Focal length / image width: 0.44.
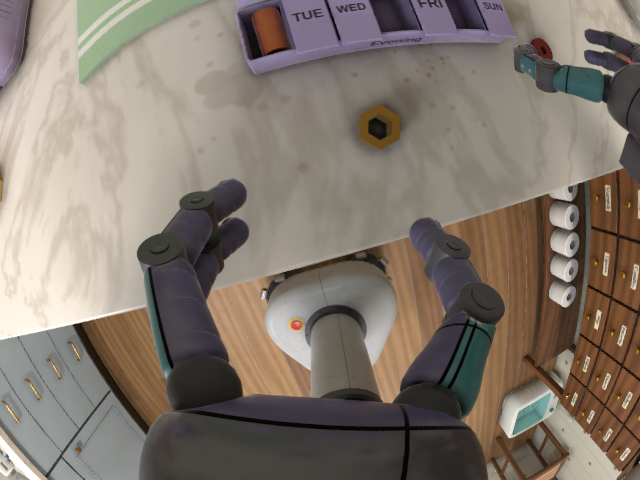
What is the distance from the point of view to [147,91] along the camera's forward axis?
0.545ft

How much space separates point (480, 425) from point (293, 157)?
1.985m

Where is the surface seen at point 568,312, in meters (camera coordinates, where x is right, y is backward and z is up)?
(1.271, -1.019, -0.371)

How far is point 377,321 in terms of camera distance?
816 mm

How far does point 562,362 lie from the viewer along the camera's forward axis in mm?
1184

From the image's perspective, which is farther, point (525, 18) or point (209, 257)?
point (525, 18)

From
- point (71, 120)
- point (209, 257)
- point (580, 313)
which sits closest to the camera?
point (209, 257)

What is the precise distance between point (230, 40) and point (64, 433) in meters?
1.534

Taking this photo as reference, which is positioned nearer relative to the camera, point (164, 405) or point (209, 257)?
point (209, 257)

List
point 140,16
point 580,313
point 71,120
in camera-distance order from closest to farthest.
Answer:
point 140,16 < point 71,120 < point 580,313

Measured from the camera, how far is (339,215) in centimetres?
19.3

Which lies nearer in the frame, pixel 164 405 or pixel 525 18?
pixel 525 18

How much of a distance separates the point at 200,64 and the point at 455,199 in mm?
212

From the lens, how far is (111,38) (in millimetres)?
146

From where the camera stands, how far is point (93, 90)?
16.1 cm

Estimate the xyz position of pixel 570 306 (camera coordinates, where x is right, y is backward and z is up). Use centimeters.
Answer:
(127.3, -101.2, -33.8)

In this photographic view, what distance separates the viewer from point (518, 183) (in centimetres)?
19.0

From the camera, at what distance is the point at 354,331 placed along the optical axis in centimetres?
71.0

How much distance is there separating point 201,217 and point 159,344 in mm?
38

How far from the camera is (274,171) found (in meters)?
0.185

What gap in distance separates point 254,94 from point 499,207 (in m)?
0.203

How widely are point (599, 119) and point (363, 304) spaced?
2.368 feet

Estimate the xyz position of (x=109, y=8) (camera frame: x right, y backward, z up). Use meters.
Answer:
(-0.184, -0.137, 0.202)
